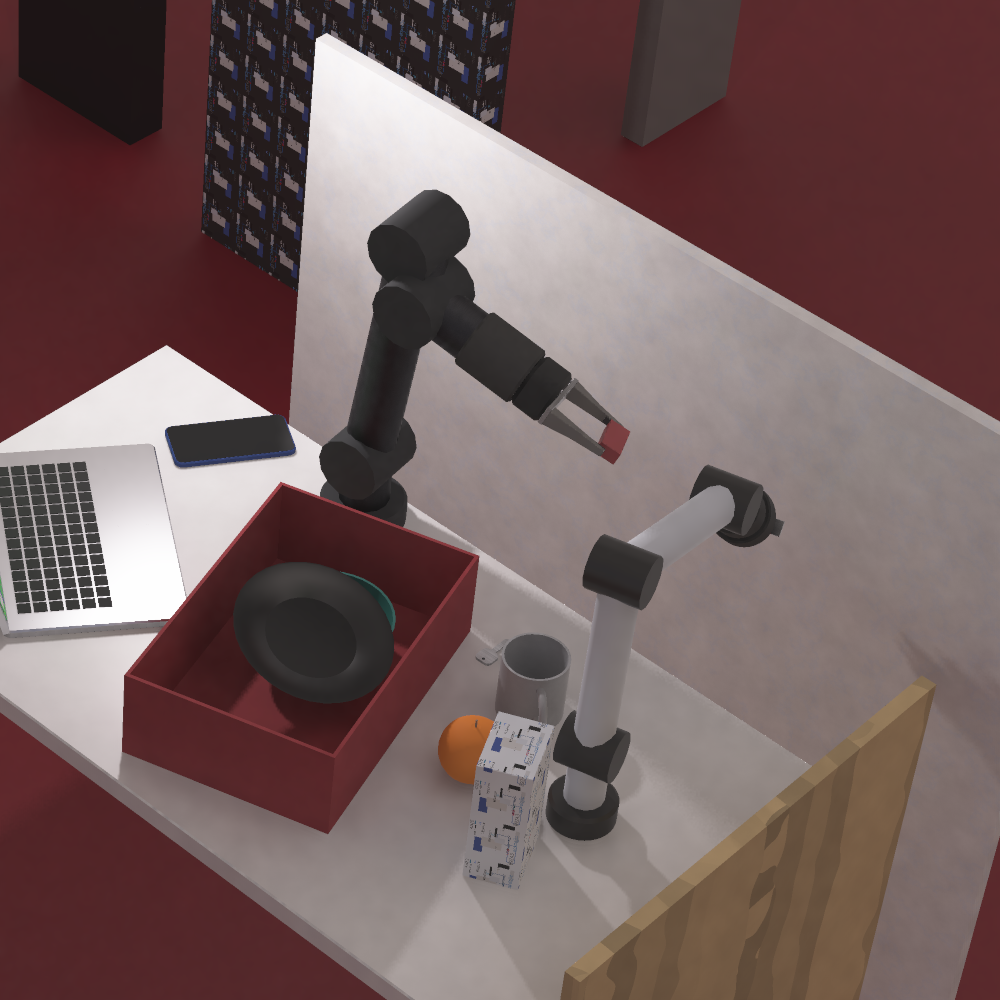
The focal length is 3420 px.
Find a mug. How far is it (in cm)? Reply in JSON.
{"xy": [533, 678], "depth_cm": 399.4}
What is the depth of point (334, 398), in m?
4.68
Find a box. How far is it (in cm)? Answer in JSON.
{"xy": [508, 800], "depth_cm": 367.3}
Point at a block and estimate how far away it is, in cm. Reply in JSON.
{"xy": [613, 441], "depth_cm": 387.5}
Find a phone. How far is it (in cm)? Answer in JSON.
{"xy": [230, 441], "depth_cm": 427.4}
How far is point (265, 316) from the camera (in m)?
5.84
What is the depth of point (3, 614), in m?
3.96
